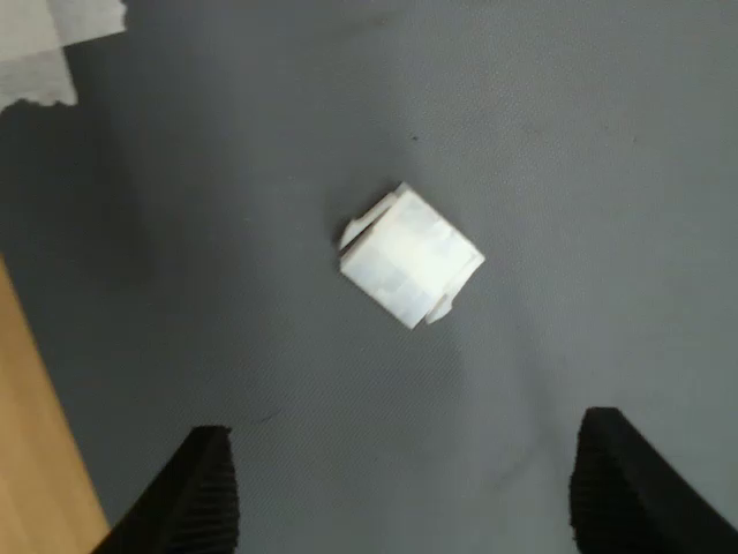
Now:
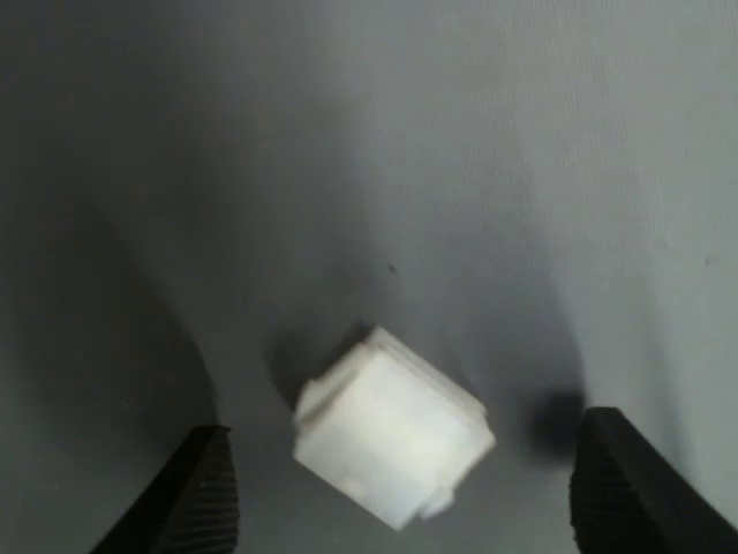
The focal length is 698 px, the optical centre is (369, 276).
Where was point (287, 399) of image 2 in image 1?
[333, 240]
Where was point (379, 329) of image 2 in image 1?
[404, 183]
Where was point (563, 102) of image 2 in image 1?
[541, 18]
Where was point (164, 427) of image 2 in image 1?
[237, 256]
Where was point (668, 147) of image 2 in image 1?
[612, 55]
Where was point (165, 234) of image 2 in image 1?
[249, 104]
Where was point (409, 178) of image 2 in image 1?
[430, 69]
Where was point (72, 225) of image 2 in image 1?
[181, 93]
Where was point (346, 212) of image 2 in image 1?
[383, 93]
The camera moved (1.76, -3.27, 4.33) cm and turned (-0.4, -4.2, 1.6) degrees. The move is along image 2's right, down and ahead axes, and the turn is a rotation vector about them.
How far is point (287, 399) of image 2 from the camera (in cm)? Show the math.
Same point in image 1: (333, 240)
Lens distortion: small
With the camera's turn undone = (333, 240) rotated by (0.4, 4.2, -1.6) degrees = (383, 235)
Shift in y = 235 - 399 = -164 px
Pixels from centre = 235 - 276 = -41 px
Depth = (focal length · move down - pixels from centre · move ahead) / shift = (698 · (-3.27) - (-41) · 4.33) / (-164) = (-2282.46 - (-177.53)) / (-164) = -2104.93 / (-164) = 12.8 cm
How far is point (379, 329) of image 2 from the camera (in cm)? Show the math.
Same point in image 1: (404, 183)
Lens distortion: small
With the camera's turn undone = (404, 183) rotated by (0.4, 4.2, -1.6) degrees = (453, 176)
Shift in y = 176 - 329 = -153 px
Pixels from centre = 176 - 276 = -100 px
Depth = (focal length · move down - pixels from centre · move ahead) / shift = (698 · (-3.27) - (-100) · 4.33) / (-153) = (-2282.46 - (-433)) / (-153) = -1849.46 / (-153) = 12.1 cm
